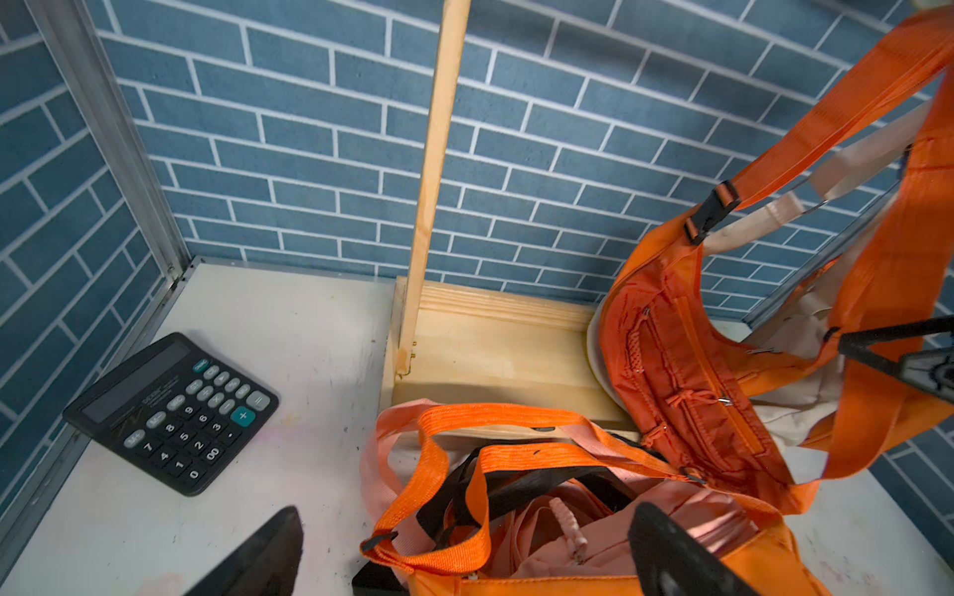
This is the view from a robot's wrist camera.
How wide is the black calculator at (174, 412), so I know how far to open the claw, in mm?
About 148 mm across.
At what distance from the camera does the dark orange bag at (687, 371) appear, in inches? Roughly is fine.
Around 17 in.
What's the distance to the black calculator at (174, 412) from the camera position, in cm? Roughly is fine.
35 cm.
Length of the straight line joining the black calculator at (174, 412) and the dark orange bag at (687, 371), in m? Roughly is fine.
Around 0.60 m.
